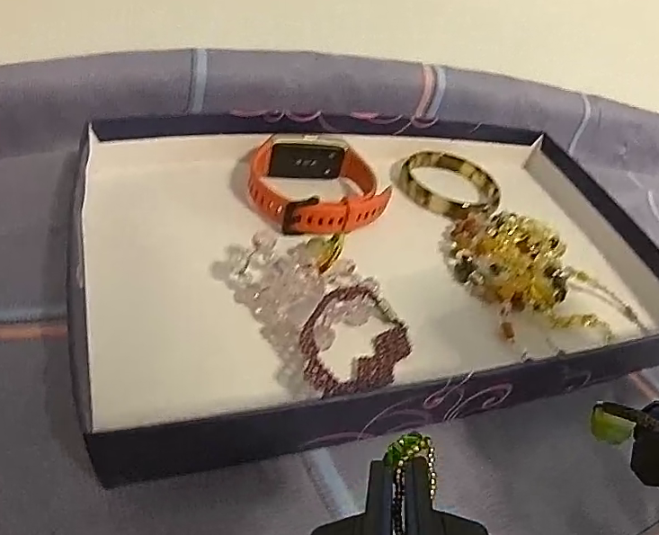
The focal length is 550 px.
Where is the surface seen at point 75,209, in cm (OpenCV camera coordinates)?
(-10.4, -2.6, 20.9)

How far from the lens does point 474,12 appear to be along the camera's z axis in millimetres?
383

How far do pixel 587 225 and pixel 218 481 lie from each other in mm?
277

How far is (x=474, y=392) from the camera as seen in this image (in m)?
0.189

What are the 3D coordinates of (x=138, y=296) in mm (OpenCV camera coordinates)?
(-77, 10, 215)

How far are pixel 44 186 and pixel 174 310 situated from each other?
11.8 centimetres

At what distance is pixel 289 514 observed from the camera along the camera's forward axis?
160 mm

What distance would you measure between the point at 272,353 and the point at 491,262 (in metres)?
0.126

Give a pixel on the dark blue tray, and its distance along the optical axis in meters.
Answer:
[244, 445], 0.163 meters

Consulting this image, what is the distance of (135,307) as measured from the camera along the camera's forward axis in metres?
0.211

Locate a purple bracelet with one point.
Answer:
(357, 342)

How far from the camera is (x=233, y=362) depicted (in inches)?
7.88

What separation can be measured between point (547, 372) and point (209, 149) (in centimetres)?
20.5

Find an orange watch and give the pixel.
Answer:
(312, 189)

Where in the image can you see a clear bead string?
(258, 279)

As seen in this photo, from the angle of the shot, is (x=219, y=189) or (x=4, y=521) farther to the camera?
(x=219, y=189)

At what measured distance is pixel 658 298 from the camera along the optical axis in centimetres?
27.7

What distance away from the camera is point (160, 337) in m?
0.202

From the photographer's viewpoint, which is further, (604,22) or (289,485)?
(604,22)

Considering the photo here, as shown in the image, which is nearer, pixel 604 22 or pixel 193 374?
pixel 193 374

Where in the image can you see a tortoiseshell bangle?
(447, 180)

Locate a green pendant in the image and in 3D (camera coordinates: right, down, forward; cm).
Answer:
(411, 450), at (1.9, 4.2, 12.3)

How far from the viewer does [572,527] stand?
0.556 ft
